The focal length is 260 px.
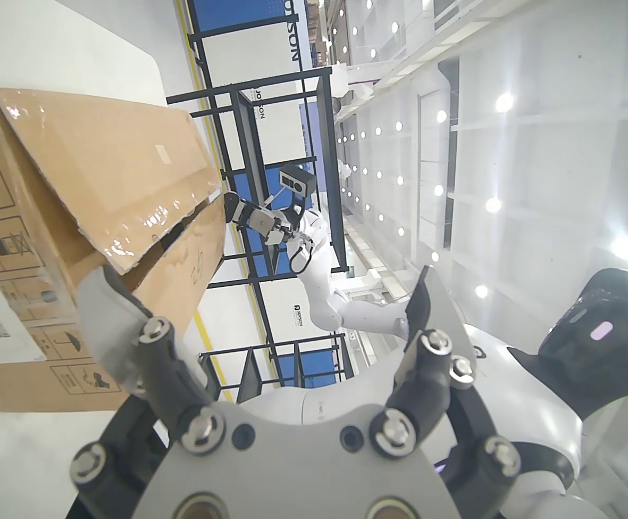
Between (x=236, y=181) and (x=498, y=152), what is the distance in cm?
400.5

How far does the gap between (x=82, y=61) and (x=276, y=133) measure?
2787 mm

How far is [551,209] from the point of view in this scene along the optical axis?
11.296 ft

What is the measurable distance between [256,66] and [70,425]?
10.866ft

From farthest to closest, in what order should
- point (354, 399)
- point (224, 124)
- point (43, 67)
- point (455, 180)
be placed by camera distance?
1. point (455, 180)
2. point (224, 124)
3. point (354, 399)
4. point (43, 67)

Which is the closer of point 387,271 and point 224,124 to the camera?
point 224,124

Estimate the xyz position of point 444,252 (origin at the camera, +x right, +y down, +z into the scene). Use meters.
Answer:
(2.676, -0.153, 5.348)

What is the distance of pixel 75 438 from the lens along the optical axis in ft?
0.912

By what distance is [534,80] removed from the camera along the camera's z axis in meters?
3.287

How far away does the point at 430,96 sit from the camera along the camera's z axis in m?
5.006

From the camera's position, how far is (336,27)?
568.9 centimetres

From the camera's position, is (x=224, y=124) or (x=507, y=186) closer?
(x=224, y=124)

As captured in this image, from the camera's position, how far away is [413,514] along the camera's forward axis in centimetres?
4.7

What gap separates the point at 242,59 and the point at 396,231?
5184 mm

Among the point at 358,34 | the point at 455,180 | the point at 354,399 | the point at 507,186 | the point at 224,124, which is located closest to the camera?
the point at 354,399

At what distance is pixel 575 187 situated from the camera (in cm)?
312.5

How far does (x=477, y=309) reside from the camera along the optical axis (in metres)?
4.783

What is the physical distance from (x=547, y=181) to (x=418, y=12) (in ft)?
11.590

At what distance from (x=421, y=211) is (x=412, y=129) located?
1.781m

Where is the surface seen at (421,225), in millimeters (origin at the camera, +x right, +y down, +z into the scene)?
(2400, -745, 5778)

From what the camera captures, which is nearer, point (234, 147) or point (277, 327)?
point (234, 147)

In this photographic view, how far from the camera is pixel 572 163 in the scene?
3.093m

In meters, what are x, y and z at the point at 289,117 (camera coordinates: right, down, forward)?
(-0.274, -1.605, 2.828)
